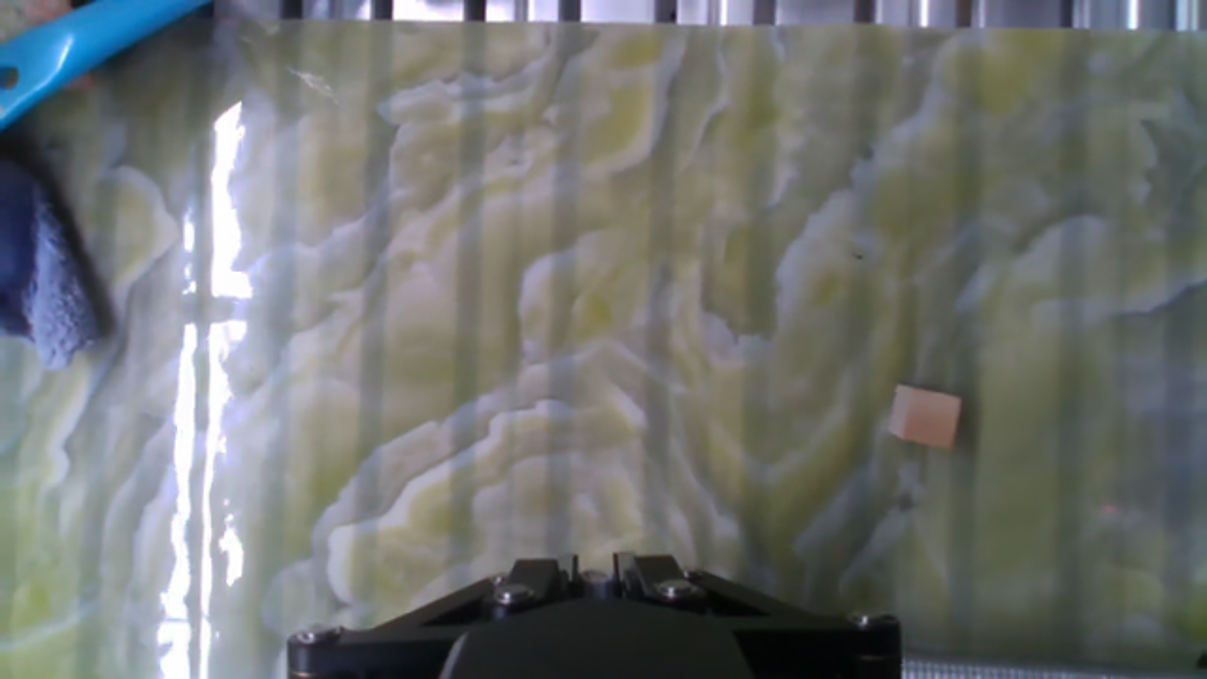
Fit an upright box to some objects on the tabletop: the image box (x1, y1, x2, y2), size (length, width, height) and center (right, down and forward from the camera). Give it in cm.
- small wooden cube: [888, 385, 962, 449]; [2.1, 1.9, 1.8]; [11.6, 2.8, 31.0] cm

